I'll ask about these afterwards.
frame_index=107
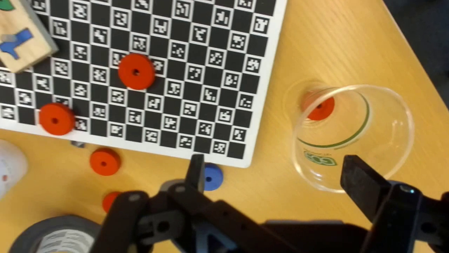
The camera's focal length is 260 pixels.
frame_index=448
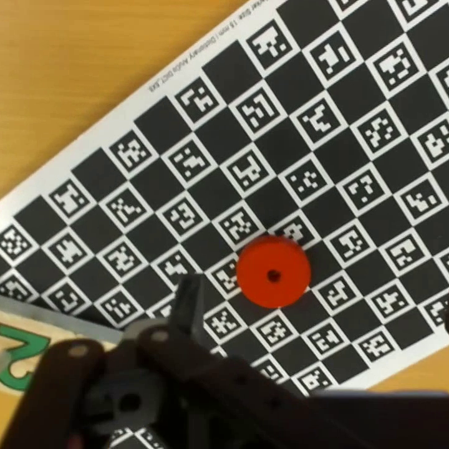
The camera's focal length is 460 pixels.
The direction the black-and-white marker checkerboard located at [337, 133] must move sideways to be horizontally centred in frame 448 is left.
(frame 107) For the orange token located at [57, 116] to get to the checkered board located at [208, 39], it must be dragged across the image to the right.
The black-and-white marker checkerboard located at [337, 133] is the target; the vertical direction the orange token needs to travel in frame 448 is up.
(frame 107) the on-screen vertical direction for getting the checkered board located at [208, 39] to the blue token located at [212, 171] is down
